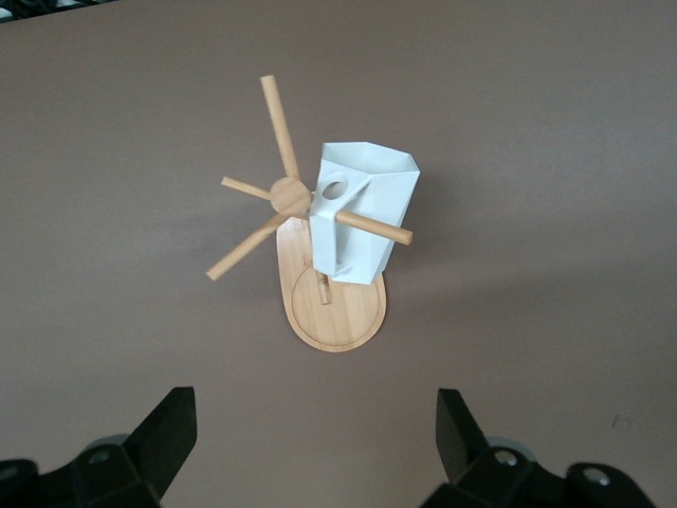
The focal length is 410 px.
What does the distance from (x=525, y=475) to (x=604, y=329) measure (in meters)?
0.559

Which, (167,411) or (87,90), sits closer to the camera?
(167,411)

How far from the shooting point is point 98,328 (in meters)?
0.575

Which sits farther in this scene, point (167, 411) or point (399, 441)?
point (399, 441)

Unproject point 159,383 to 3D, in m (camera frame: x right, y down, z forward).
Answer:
(-0.259, 0.177, 0.578)

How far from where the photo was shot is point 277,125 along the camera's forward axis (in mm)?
300

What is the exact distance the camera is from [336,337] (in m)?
0.559

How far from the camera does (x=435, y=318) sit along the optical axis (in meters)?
0.562

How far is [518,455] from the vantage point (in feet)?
0.345

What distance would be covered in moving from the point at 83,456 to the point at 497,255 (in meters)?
0.532

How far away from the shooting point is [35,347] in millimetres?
579

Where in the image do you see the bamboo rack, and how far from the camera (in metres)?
(335,321), 0.557 metres

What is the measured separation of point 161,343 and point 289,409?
0.664 feet

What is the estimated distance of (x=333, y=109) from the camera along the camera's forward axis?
54.9cm

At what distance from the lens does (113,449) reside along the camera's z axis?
10.8cm

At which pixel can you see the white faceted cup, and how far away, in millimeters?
[373,202], 303 millimeters

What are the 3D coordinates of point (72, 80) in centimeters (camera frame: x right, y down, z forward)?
(-36.7, -24.2, 55.4)

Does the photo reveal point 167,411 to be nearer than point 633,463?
Yes

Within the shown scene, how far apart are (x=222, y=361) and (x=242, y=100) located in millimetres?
361
